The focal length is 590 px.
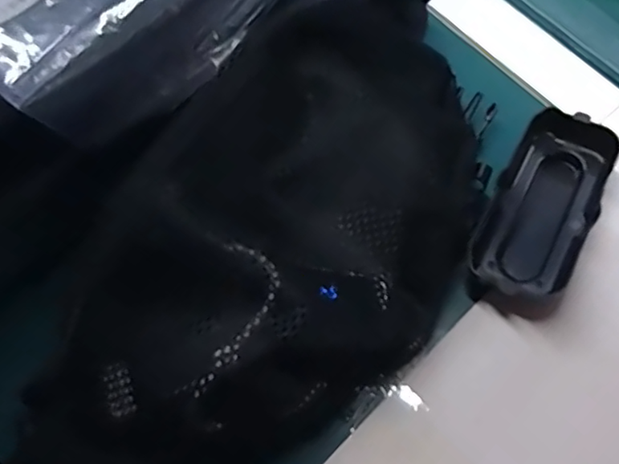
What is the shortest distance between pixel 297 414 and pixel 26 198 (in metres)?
0.16

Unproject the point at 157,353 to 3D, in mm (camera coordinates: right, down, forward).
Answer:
(-64, 53, 265)

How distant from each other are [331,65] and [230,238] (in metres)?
0.10

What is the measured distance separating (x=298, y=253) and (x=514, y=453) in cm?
14.1

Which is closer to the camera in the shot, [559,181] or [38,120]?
[38,120]

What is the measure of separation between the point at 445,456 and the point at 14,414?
20.3 centimetres

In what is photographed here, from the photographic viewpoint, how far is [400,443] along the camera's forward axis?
0.28 metres

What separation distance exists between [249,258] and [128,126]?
0.09 metres

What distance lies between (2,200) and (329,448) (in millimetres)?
186

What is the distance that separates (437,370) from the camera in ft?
0.94

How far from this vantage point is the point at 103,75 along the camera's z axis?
27.7cm

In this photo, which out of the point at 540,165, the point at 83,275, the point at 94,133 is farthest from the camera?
the point at 540,165

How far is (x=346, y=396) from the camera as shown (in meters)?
0.29

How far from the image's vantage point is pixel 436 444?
0.28 m

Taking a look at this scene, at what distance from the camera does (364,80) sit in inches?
11.60

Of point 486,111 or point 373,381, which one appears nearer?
point 373,381

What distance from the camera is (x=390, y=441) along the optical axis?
28.0 centimetres

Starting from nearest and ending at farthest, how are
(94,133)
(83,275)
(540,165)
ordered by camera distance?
1. (83,275)
2. (94,133)
3. (540,165)

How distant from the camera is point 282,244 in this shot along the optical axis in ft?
0.90

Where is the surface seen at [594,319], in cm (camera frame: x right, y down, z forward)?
(14.6, 4.5, 28.2)

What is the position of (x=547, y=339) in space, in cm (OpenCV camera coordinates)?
(12.1, 5.5, 28.2)

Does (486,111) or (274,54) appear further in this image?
(486,111)

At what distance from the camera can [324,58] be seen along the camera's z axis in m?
0.29
